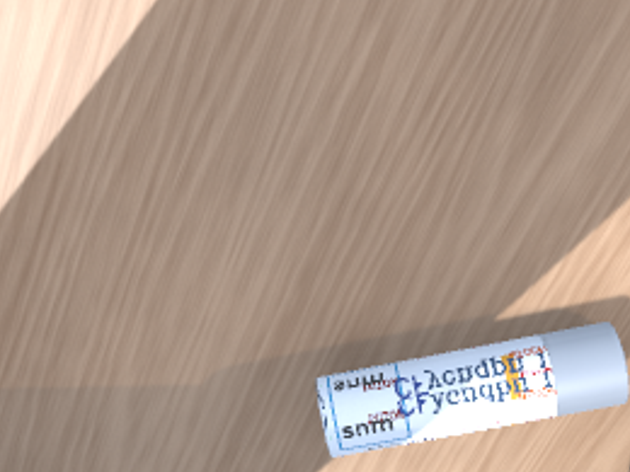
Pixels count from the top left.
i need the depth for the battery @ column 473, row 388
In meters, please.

roughly 0.225 meters

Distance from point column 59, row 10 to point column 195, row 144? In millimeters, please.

roughly 36 millimeters

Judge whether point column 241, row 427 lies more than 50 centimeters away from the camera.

no

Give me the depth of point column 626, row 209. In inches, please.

roughly 8.9 inches

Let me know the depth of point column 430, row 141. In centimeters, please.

roughly 21.7 centimeters

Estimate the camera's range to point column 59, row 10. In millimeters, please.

roughly 201 millimeters

